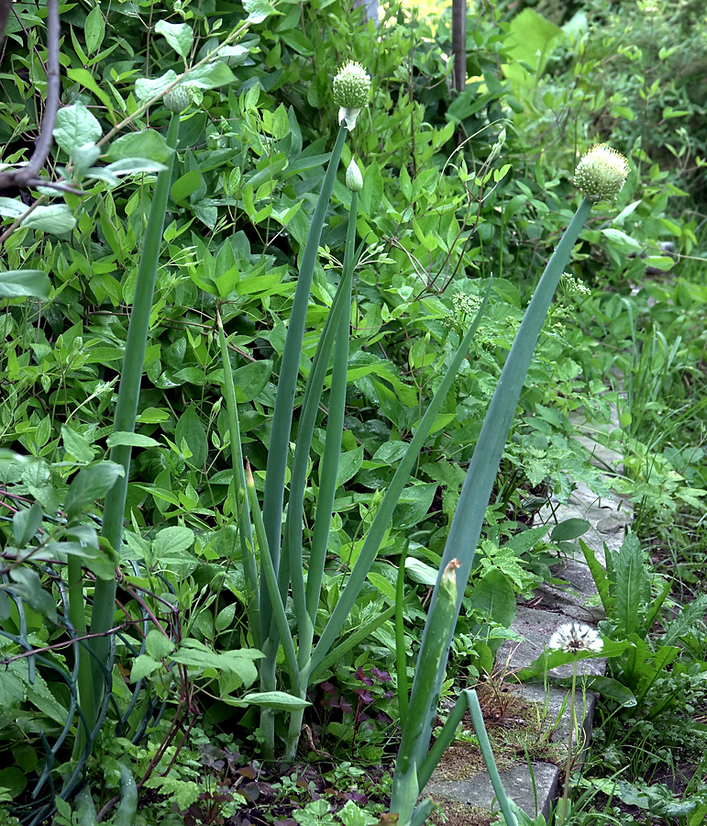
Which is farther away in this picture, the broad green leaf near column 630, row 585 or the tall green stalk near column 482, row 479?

It's the broad green leaf.

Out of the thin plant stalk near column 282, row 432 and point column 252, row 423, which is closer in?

The thin plant stalk near column 282, row 432 is the nearer one.

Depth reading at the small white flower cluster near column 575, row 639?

I'd estimate 1.33 m.

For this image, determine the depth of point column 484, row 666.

Depth: 1.33 m.

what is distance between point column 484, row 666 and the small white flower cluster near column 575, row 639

Best guess: 0.11 m.

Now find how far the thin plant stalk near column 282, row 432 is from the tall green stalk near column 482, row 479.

Close to 0.20 m.

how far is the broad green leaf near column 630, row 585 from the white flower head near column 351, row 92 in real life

roughly 0.74 m

